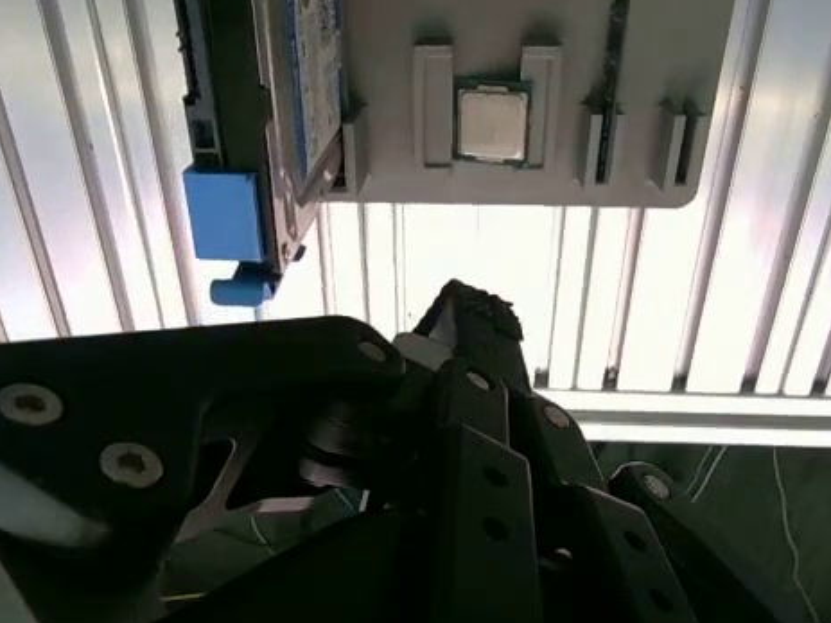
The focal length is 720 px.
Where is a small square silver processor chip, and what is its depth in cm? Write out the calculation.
Pixel: (490, 112)
Endpoints: (491, 160), (494, 86)
Size in pixels = sqrt((494 - 491)**2 + (160 - 86)**2) = 74 px
True size ~ 3.2 cm
Depth = focal length * true size / size in pixels = 720 * 3.2 / 74 = 31.1 cm
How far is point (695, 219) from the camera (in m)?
0.362
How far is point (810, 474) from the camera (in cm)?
149.4
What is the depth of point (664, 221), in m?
0.363
